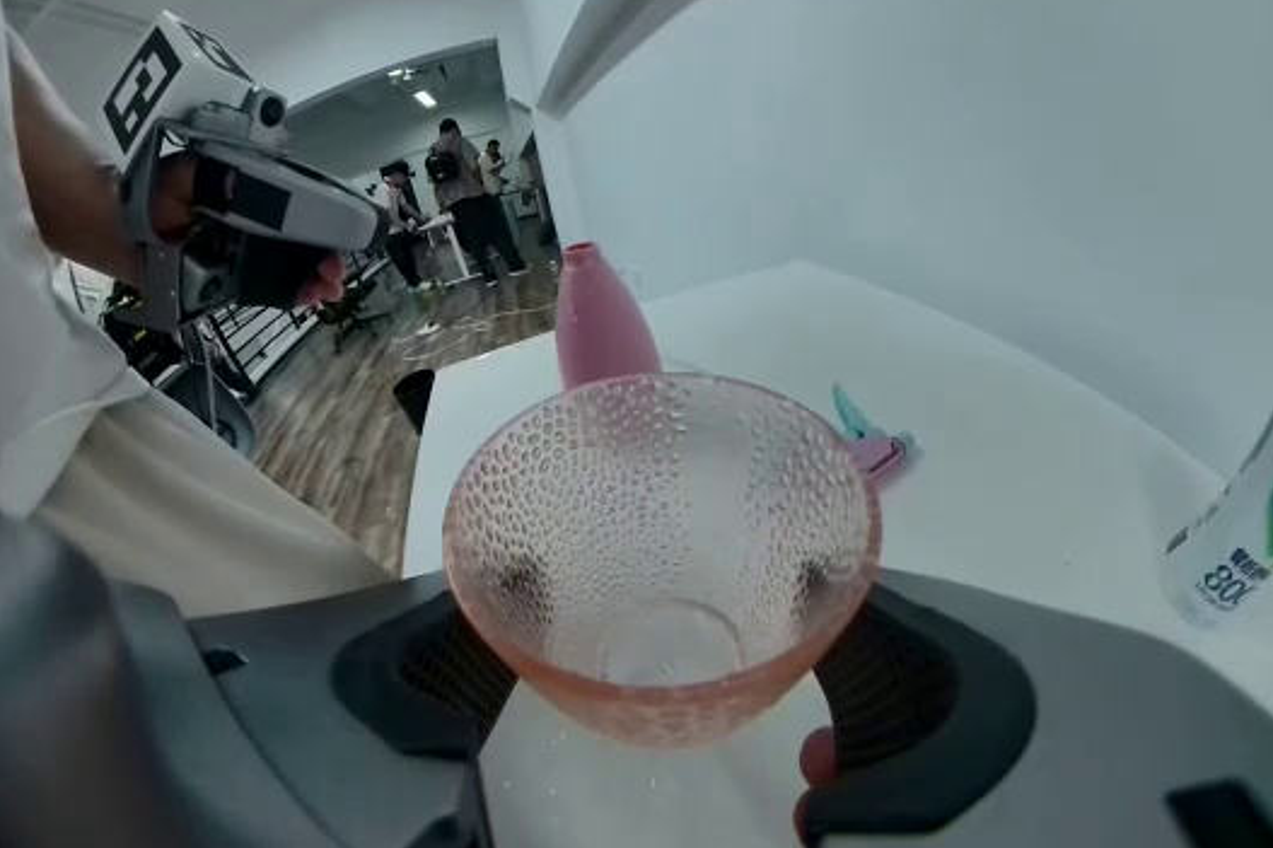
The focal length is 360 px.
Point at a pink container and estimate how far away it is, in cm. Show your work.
Location: (602, 329)
Edge pixels: (557, 319), (636, 304)
Span in the image = √((636 - 557)² + (319 - 304)²) = 80 px
Real span ≈ 5.7 cm
Distance = focal length × real span / span in the image = 360 × 5.7 / 80 = 25.6 cm
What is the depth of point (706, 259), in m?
1.054
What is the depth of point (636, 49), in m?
0.954
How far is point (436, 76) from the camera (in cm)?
351.4
